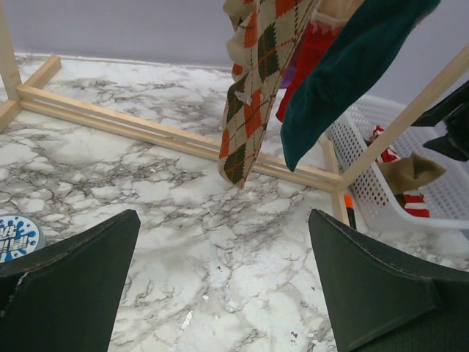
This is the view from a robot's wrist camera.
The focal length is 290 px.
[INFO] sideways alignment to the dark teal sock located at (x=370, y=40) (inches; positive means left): -5.4
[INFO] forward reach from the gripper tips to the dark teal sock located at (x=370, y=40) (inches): 7.9
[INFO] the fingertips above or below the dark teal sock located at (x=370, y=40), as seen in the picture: below
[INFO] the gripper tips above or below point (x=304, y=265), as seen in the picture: above
